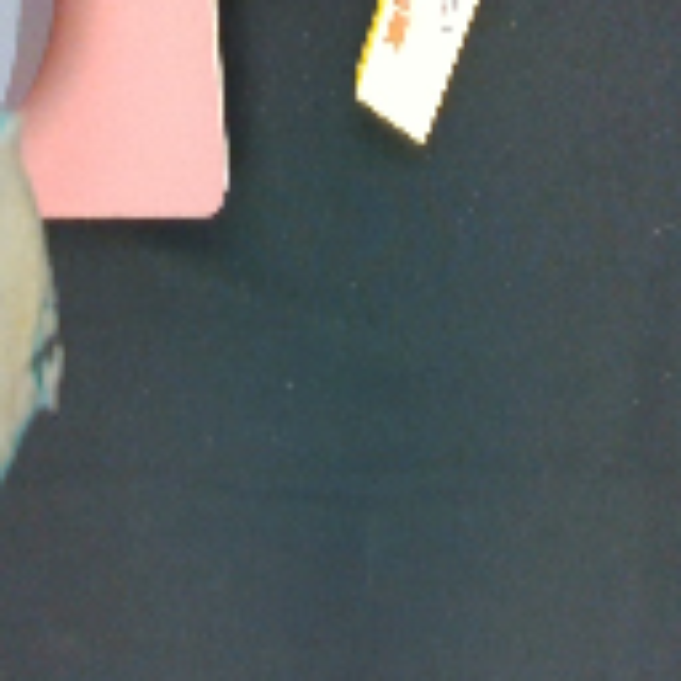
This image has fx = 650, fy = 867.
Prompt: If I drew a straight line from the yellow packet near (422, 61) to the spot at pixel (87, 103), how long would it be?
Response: 13.5 centimeters

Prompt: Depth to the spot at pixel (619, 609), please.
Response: 37.2 centimeters

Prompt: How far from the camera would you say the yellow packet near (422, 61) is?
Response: 26.5 centimeters

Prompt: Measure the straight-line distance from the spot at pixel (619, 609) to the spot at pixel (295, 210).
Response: 25.1 centimeters

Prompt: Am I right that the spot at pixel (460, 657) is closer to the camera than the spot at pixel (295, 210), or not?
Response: no

